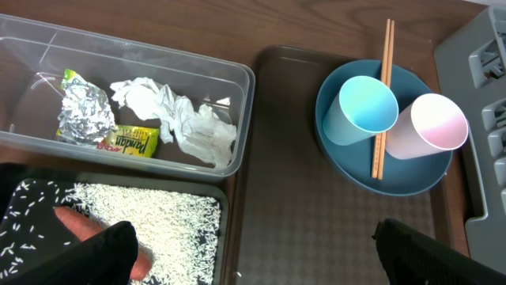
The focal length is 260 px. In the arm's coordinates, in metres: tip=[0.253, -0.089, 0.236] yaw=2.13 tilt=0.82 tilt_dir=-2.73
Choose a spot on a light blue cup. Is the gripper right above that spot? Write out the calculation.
Light blue cup: at (362, 113)
Where the gripper would land: (222, 236)
Gap right in the image: about 0.184 m
Gap up in the image: about 0.164 m
Image right, in the arm's axes = (cos(yaw), sin(yaw)) = (cos(2.13), sin(2.13)) = (-0.531, 0.848)
Image up, in the arm's axes = (-sin(yaw), cos(yaw)) = (-0.848, -0.531)
Move = gap right * image right + gap up * image up = 0.184 * (-0.531, 0.848) + 0.164 * (-0.848, -0.531) = (-0.237, 0.069) m
Goal = tip + move = (0.253, -0.089) + (-0.237, 0.069) = (0.016, -0.020) m
Length of the move = sqrt((-0.237)^2 + 0.069^2) = 0.247 m
Lined up (within 0.02 m)? 0.247 >= 0.02, so no
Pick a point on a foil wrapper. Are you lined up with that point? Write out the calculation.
Foil wrapper: at (87, 115)
Where the gripper would land: (222, 236)
Gap right in the image: about -0.181 m
Gap up in the image: about 0.142 m
Image right, in the arm's axes = (cos(yaw), sin(yaw)) = (cos(2.13), sin(2.13)) = (-0.531, 0.848)
Image up, in the arm's axes = (-sin(yaw), cos(yaw)) = (-0.848, -0.531)
Move = gap right * image right + gap up * image up = -0.181 * (-0.531, 0.848) + 0.142 * (-0.848, -0.531) = (-0.024, -0.229) m
Goal = tip + move = (0.253, -0.089) + (-0.024, -0.229) = (0.229, -0.318) m
Length of the move = sqrt((-0.024)^2 + (-0.229)^2) = 0.230 m
Lined up (within 0.02 m)? 0.230 >= 0.02, so no
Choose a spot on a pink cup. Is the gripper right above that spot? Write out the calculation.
Pink cup: at (429, 131)
Where the gripper would land: (222, 236)
Gap right in the image: about 0.279 m
Gap up in the image: about 0.140 m
Image right, in the arm's axes = (cos(yaw), sin(yaw)) = (cos(2.13), sin(2.13)) = (-0.531, 0.848)
Image up, in the arm's axes = (-sin(yaw), cos(yaw)) = (-0.848, -0.531)
Move = gap right * image right + gap up * image up = 0.279 * (-0.531, 0.848) + 0.140 * (-0.848, -0.531) = (-0.267, 0.162) m
Goal = tip + move = (0.253, -0.089) + (-0.267, 0.162) = (-0.014, 0.073) m
Length of the move = sqrt((-0.267)^2 + 0.162^2) = 0.312 m
Lined up (within 0.02 m)? 0.312 >= 0.02, so no
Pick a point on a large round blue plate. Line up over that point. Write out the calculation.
Large round blue plate: at (412, 175)
Where the gripper would land: (222, 236)
Gap right in the image: about 0.261 m
Gap up in the image: about 0.083 m
Image right, in the arm's axes = (cos(yaw), sin(yaw)) = (cos(2.13), sin(2.13)) = (-0.531, 0.848)
Image up, in the arm's axes = (-sin(yaw), cos(yaw)) = (-0.848, -0.531)
Move = gap right * image right + gap up * image up = 0.261 * (-0.531, 0.848) + 0.083 * (-0.848, -0.531) = (-0.209, 0.177) m
Goal = tip + move = (0.253, -0.089) + (-0.209, 0.177) = (0.044, 0.088) m
Length of the move = sqrt((-0.209)^2 + 0.177^2) = 0.274 m
Lined up before the move (within 0.02 m)? 0.274 >= 0.02, so no
